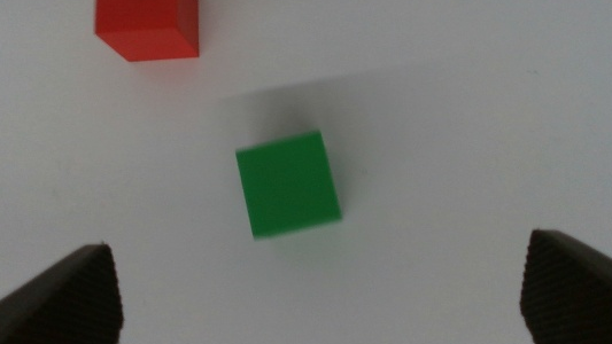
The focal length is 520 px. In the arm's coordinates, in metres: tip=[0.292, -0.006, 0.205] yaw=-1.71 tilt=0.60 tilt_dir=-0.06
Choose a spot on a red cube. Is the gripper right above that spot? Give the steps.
Red cube: pixel (147, 6)
Going straight down, the gripper lands at: (329, 293)
Gap right in the image ~ -0.108 m
Gap up in the image ~ 0.166 m
Image right, in the arm's axes = (cos(yaw), sin(yaw)) = (cos(-1.71), sin(-1.71)) = (-0.139, -0.990)
Image up, in the arm's axes = (-sin(yaw), cos(yaw)) = (0.990, -0.139)
Move = gap right * image right + gap up * image up = -0.108 * (-0.139, -0.990) + 0.166 * (0.990, -0.139) = (0.179, 0.084) m
New position = tip + move = (0.292, -0.006) + (0.179, 0.084) = (0.471, 0.078) m
Distance to move = sqrt(0.179**2 + 0.084**2) = 0.198 m
Lined up (within 0.02 m)? 0.198 >= 0.02, so no
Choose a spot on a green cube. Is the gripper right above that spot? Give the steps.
Green cube: pixel (288, 182)
Going straight down, the gripper lands at: (329, 293)
Gap right in the image ~ -0.021 m
Gap up in the image ~ 0.058 m
Image right, in the arm's axes = (cos(yaw), sin(yaw)) = (cos(-1.71), sin(-1.71)) = (-0.139, -0.990)
Image up, in the arm's axes = (-sin(yaw), cos(yaw)) = (0.990, -0.139)
Move = gap right * image right + gap up * image up = -0.021 * (-0.139, -0.990) + 0.058 * (0.990, -0.139) = (0.060, 0.013) m
New position = tip + move = (0.292, -0.006) + (0.060, 0.013) = (0.352, 0.007) m
Distance to move = sqrt(0.060**2 + 0.013**2) = 0.061 m
Lined up (within 0.02 m)? 0.061 >= 0.02, so no
